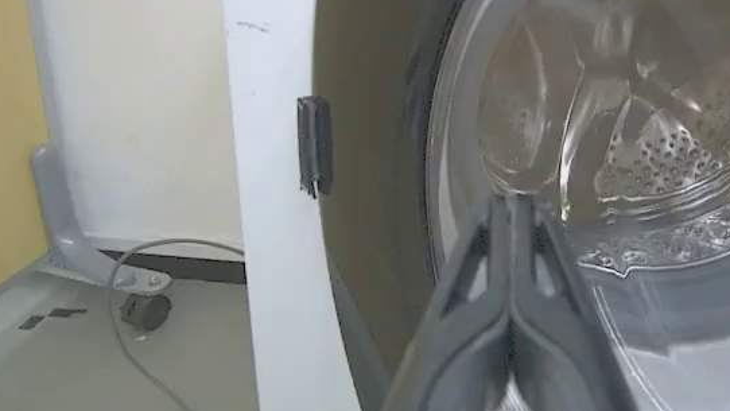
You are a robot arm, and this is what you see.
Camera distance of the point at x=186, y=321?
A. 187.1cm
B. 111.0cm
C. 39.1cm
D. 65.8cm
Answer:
B. 111.0cm
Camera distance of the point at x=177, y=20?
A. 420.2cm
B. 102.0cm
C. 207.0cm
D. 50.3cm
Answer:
B. 102.0cm
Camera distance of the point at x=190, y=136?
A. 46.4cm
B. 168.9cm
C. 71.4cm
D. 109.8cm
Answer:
D. 109.8cm
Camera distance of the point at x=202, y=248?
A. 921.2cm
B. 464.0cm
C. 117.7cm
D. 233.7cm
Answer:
C. 117.7cm
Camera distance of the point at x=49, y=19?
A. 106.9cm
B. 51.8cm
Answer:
A. 106.9cm
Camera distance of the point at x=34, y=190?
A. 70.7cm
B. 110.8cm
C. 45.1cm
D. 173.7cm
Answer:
B. 110.8cm
